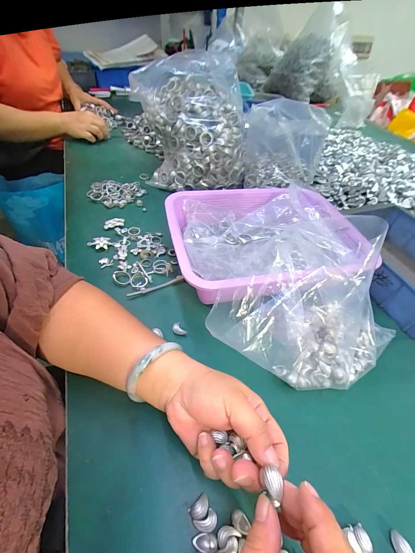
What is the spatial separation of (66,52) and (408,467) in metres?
1.565

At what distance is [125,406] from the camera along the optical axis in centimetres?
27.8

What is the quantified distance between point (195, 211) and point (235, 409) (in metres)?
0.332

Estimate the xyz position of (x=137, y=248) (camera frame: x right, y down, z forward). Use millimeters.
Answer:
(-122, -49, 443)

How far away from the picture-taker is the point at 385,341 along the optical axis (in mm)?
357

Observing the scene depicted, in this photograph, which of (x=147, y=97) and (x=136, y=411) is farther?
(x=147, y=97)

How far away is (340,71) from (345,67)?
28 millimetres

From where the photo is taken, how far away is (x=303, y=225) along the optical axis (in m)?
0.415

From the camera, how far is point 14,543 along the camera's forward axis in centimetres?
15.0

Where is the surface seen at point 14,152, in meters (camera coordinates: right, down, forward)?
(-0.561, -0.358, 0.737)

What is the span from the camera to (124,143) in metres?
0.722

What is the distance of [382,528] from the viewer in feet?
0.772

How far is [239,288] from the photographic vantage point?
0.308 m

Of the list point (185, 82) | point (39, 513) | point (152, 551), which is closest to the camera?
point (39, 513)

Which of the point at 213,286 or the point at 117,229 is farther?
the point at 117,229

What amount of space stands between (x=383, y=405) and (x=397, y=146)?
946 millimetres

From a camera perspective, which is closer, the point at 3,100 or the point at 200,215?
the point at 200,215

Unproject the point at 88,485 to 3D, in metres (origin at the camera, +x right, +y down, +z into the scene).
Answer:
(-0.109, 0.192, 0.234)

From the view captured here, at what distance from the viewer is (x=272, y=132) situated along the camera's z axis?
0.520 meters

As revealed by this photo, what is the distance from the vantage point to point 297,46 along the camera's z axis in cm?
109.3

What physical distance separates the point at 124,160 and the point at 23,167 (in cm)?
35.5

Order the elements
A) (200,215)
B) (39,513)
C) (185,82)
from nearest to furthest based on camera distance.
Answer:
1. (39,513)
2. (200,215)
3. (185,82)

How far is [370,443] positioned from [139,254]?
40.3 centimetres
